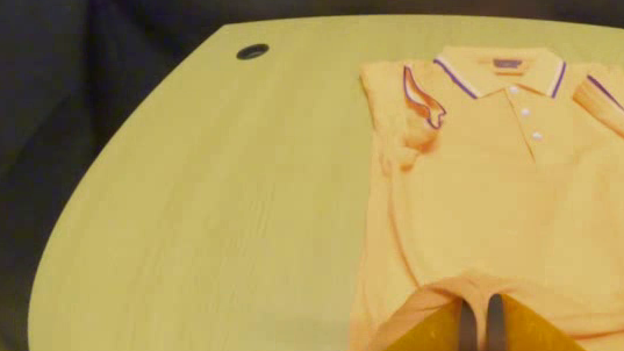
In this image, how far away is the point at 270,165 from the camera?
410 mm

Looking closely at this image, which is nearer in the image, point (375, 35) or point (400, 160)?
point (400, 160)

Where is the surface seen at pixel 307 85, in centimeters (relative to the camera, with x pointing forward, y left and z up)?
(51.9, 1.2, 14.1)

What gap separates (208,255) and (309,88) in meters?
0.291

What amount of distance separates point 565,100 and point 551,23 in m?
0.320

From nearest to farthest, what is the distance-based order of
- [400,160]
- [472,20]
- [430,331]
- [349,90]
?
1. [430,331]
2. [400,160]
3. [349,90]
4. [472,20]

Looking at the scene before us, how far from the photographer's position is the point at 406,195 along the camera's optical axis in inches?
12.90

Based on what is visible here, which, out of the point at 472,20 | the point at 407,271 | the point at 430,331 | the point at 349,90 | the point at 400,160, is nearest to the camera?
the point at 430,331

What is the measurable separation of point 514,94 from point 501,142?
10.5 centimetres

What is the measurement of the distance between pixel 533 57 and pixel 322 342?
501 millimetres

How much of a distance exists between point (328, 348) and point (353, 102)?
32.8 centimetres

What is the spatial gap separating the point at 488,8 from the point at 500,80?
286 millimetres

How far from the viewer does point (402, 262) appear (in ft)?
0.928

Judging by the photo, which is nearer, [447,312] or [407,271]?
[447,312]

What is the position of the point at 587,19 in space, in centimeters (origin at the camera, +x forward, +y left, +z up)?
(51.6, -51.1, 35.8)

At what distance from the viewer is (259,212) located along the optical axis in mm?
365

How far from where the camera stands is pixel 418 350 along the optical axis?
0.346 ft

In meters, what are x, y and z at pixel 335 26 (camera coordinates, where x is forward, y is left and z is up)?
(0.670, -0.025, 0.320)

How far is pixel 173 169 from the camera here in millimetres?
448

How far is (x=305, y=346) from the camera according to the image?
0.257 m

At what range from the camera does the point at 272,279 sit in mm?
307

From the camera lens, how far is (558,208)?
0.270 m
